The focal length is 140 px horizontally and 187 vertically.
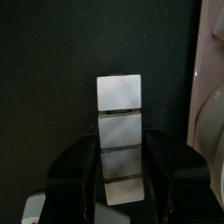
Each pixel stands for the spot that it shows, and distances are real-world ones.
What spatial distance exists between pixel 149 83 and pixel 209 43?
70 mm

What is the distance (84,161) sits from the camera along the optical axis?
79 millimetres

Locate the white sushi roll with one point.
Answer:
(119, 131)

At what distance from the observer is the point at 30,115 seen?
16.1 cm

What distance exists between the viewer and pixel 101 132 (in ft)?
0.36

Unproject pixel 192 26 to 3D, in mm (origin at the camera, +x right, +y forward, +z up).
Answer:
(88, 152, 71)

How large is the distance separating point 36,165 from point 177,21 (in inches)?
8.27

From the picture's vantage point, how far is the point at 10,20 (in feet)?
0.48

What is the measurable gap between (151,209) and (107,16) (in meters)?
0.19

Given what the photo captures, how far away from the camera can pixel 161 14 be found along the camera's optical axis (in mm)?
150

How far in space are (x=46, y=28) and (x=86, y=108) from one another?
0.08 metres

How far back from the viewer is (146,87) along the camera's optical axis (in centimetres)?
16.0

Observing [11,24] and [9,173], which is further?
[9,173]

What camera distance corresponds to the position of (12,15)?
5.73 inches

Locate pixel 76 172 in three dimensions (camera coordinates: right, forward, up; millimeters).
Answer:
(-19, 72, -24)

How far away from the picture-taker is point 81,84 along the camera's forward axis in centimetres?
15.8
